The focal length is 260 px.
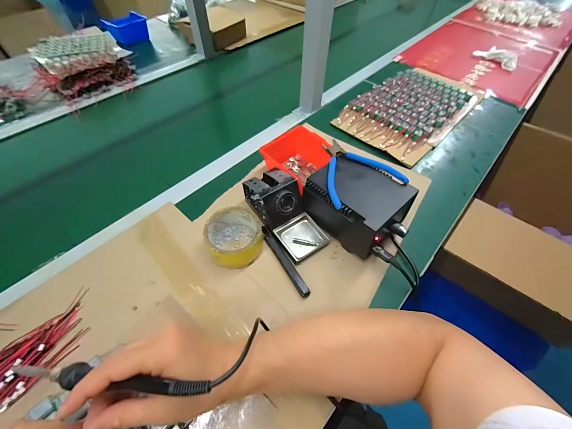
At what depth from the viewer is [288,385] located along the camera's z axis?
0.874ft

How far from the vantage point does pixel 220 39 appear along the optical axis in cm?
83.4

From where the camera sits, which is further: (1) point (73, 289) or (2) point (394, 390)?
(1) point (73, 289)

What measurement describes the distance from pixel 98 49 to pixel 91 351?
0.829m

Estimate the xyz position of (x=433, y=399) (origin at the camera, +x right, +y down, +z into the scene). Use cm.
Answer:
(14.8, 18.5, 25.7)

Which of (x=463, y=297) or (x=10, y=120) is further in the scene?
(x=463, y=297)

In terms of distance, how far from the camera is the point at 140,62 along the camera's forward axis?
94.6 cm

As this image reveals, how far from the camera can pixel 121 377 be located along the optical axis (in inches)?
8.52

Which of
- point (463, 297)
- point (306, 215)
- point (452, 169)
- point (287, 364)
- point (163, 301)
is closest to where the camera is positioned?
point (287, 364)

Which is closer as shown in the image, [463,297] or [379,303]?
[379,303]

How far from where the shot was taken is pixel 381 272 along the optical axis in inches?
15.73

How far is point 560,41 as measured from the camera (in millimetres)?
977

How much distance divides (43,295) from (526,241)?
985mm

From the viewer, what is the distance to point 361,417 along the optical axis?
0.463 metres

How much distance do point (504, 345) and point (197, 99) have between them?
1229 millimetres

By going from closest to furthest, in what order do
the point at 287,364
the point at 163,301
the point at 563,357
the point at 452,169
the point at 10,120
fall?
the point at 287,364, the point at 163,301, the point at 452,169, the point at 10,120, the point at 563,357

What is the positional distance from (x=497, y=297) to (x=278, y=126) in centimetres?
79.1

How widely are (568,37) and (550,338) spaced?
1.136 metres

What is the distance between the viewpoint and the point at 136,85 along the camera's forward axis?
711 mm

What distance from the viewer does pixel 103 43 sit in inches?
29.71

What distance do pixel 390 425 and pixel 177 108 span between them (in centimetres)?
99.5

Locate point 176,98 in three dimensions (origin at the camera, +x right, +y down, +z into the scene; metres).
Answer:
(-0.348, -0.370, 0.817)

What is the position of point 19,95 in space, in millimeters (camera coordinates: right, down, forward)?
(-690, -309, 666)
